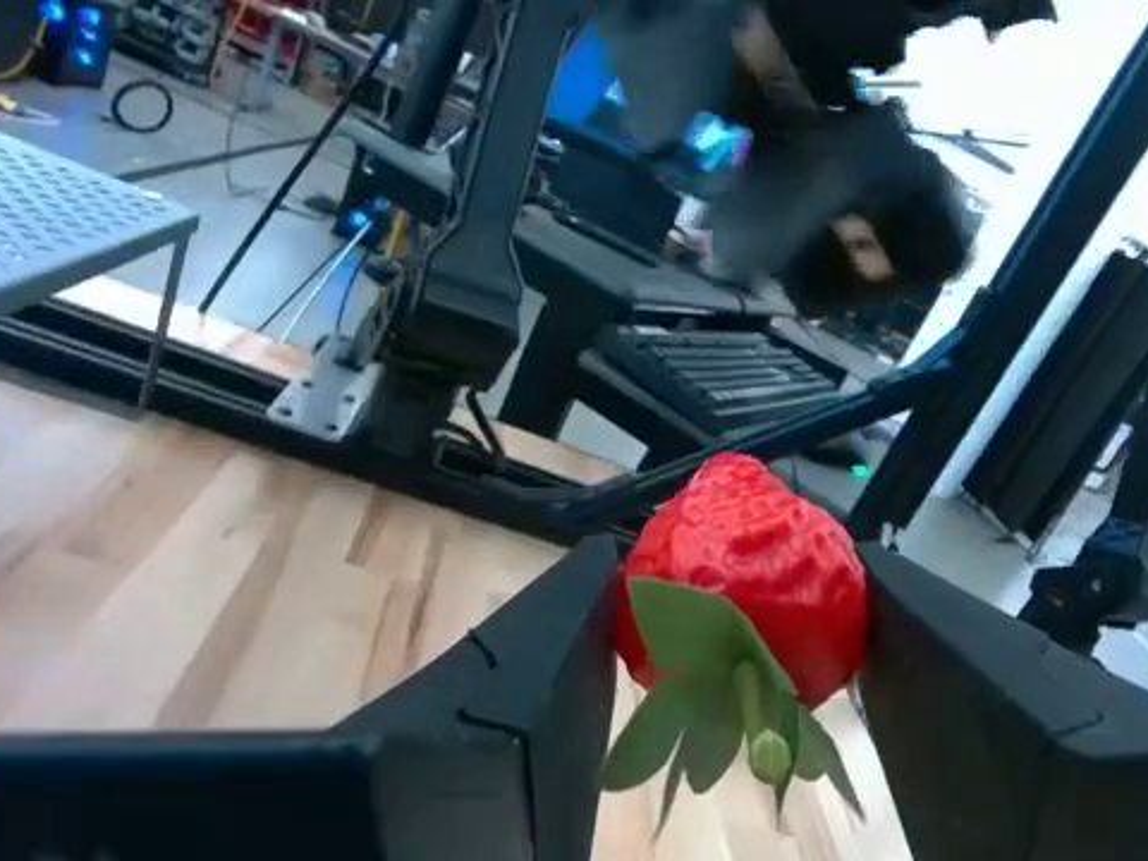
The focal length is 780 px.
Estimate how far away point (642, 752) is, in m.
0.089
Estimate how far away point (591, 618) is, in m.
0.082
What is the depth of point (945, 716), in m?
0.075
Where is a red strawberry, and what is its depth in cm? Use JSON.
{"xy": [749, 570], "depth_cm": 8.5}
